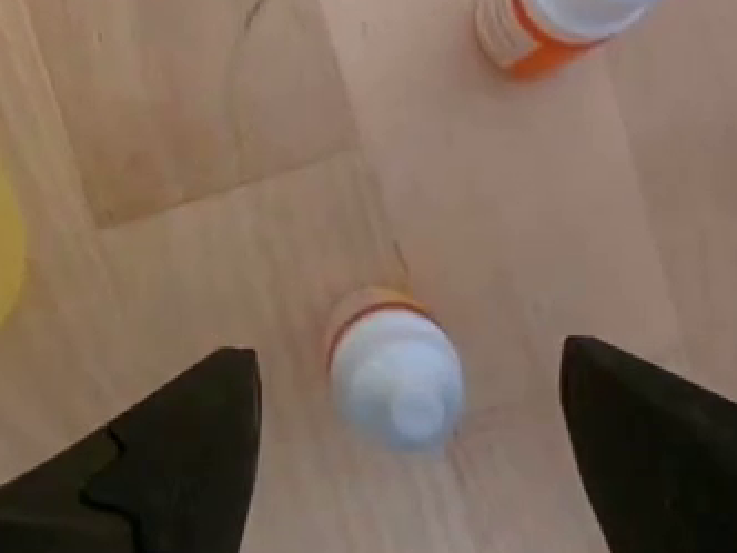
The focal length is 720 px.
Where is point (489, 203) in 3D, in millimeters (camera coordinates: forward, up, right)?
(126, 13, 21)

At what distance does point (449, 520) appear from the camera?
130 millimetres

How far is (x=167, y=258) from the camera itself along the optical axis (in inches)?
4.77

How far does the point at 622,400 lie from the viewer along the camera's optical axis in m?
0.089

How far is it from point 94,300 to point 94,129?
2.9cm

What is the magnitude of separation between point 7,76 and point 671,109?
0.376 ft

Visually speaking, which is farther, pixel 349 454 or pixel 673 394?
pixel 349 454

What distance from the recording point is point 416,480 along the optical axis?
0.129 metres

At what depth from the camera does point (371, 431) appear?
9.1cm

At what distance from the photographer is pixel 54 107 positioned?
0.384 feet

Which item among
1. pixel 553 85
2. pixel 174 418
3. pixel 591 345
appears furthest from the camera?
pixel 553 85

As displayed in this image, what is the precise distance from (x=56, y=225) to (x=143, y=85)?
0.028m

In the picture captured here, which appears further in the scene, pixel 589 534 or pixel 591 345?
pixel 589 534

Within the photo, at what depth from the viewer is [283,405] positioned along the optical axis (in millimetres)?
125

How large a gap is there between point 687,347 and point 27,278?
11.6cm

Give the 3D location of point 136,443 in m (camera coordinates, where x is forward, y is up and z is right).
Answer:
(0.070, -0.016, -0.023)

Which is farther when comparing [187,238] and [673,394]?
[187,238]

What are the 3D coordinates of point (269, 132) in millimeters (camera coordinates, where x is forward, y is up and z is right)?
(121, 25, -17)

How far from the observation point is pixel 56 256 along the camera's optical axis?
0.391ft

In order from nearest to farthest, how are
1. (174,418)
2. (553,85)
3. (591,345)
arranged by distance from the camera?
1. (174,418)
2. (591,345)
3. (553,85)

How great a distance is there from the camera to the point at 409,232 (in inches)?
4.92

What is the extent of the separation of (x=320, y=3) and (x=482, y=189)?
4.2cm
